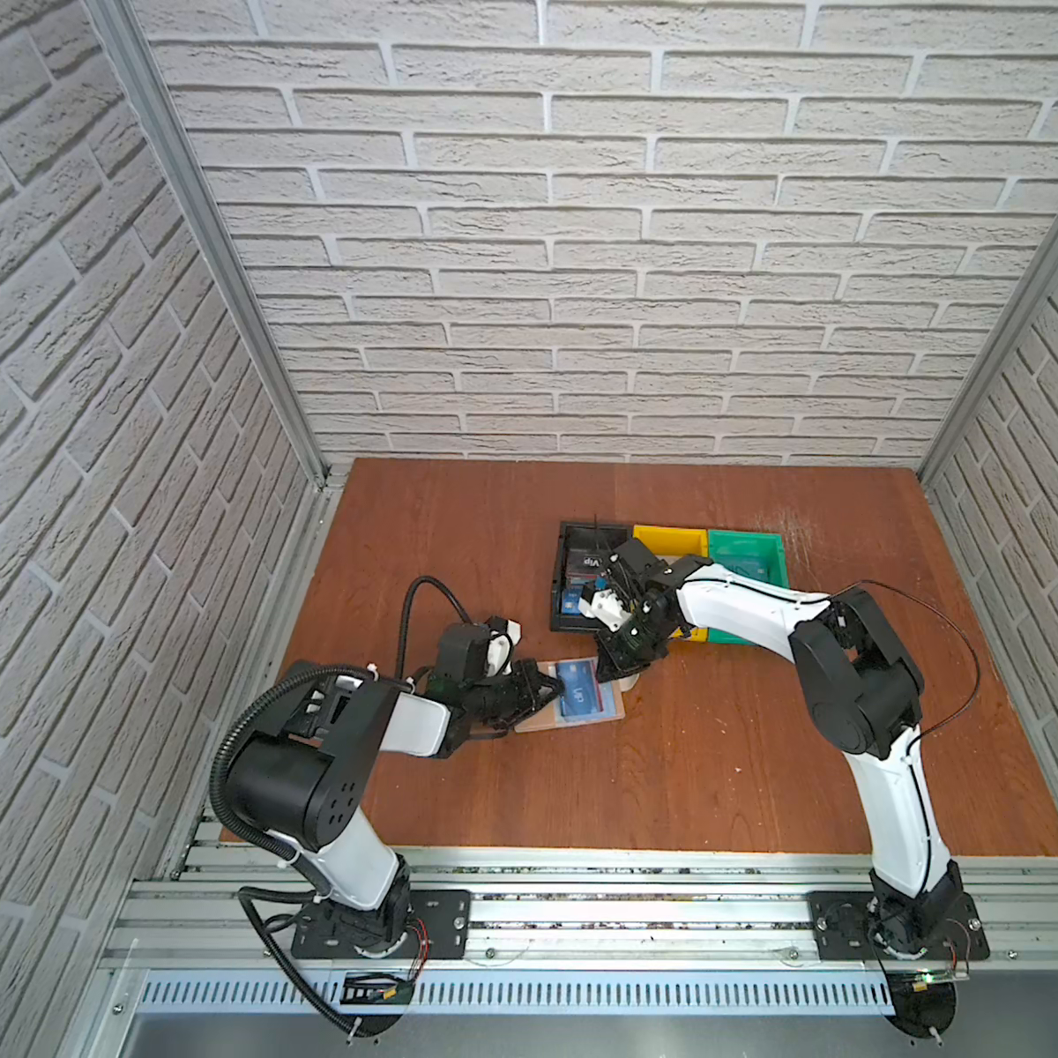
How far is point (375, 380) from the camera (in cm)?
112.9
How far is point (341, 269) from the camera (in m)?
0.97
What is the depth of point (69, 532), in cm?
66.8
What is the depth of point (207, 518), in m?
0.91
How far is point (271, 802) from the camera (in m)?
0.46
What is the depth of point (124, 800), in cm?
75.4
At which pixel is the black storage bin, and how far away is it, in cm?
(581, 548), 109.6 cm
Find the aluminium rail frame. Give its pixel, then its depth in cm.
(586, 913), 78.9 cm
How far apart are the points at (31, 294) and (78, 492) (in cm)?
19.8
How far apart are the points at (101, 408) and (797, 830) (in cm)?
97.9
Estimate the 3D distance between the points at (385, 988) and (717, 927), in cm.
39.0
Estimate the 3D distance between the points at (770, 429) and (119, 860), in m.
1.16
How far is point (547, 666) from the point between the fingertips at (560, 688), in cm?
4.6
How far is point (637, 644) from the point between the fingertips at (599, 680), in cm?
13.3
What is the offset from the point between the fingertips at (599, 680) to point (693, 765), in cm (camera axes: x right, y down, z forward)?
13.0, 10.1, -7.5
